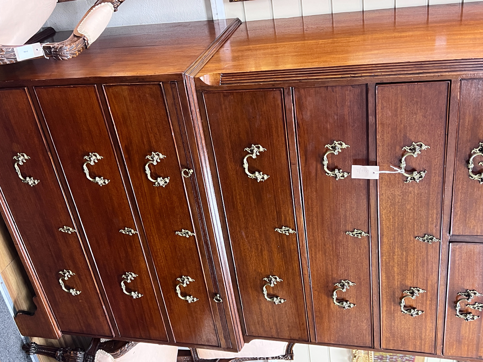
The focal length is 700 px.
Question: Across, is the gilt metal handle backplate located at x=414, y=154 bigger than 0.3 meters? True or false?
Answer: False

Question: Would a 0.1 meters slot accommodate the white tag with text located at x=28, y=51 widthwise? True or false?
Answer: True

Question: Please determine how far apart the gilt metal handle backplate located at x=414, y=154 and the white tag with text located at x=28, y=51 are. Reply in plain English.
Answer: The gilt metal handle backplate located at x=414, y=154 and the white tag with text located at x=28, y=51 sit about 1.14 meters from each other.

